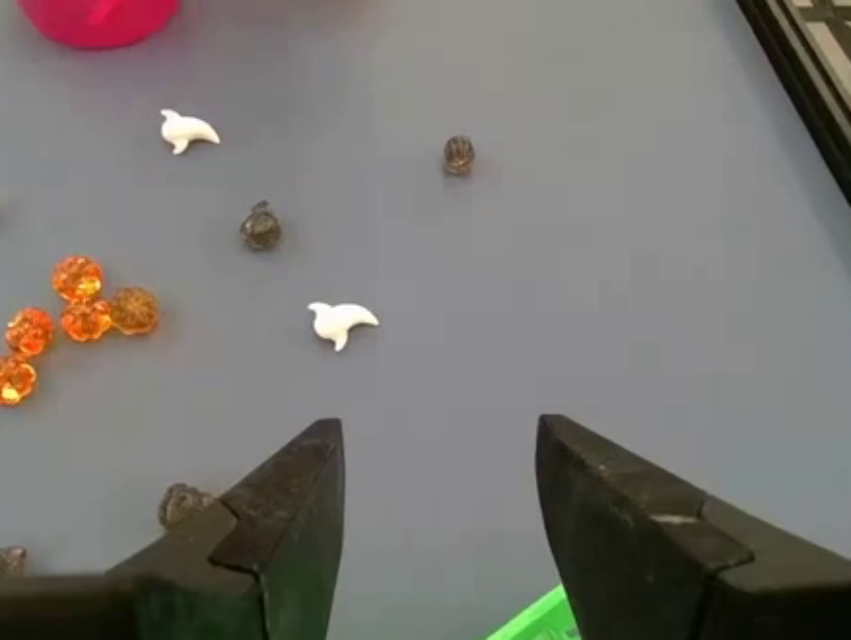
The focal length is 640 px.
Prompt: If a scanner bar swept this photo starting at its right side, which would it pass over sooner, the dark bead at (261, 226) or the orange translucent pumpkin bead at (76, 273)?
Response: the dark bead

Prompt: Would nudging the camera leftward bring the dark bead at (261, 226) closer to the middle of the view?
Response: yes

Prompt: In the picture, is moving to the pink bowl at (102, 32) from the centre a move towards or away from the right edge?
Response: away from

